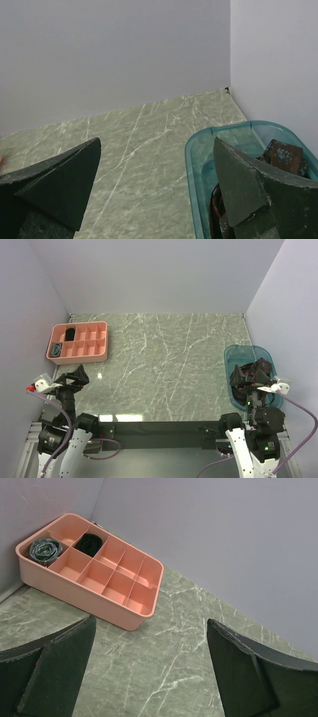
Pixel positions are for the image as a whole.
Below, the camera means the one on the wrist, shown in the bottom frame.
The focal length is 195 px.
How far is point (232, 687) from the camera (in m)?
0.098
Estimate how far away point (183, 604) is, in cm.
66.7
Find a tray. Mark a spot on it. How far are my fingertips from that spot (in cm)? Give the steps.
Where the fingertips would meet: at (150, 621), depth ~ 14.9 cm
Tray: at (99, 610), depth ~ 43.9 cm
Forward = object depth - fingertip depth = 43.9 - 14.9 = 29.0 cm
Right of the fingertips ~ -12.7 cm
Down from the fingertips ~ 0.8 cm
Distance = sqrt(forward**2 + right**2 + down**2) = sqrt(29.0**2 + (-12.7)**2 + 0.8**2) = 31.7 cm
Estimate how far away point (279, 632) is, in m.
0.866
